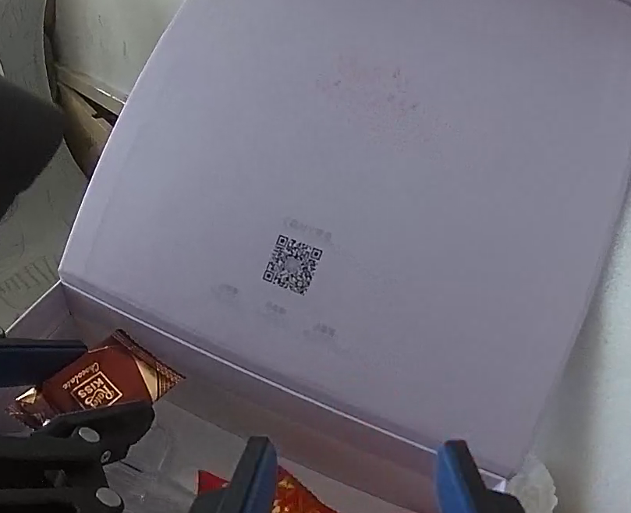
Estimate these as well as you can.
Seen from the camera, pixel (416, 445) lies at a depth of 17 cm.
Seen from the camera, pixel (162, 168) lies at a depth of 20 cm.
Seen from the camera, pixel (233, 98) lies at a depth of 20 cm.
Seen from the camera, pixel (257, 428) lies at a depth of 21 cm.
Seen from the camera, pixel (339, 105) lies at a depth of 19 cm.
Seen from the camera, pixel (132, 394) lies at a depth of 18 cm.
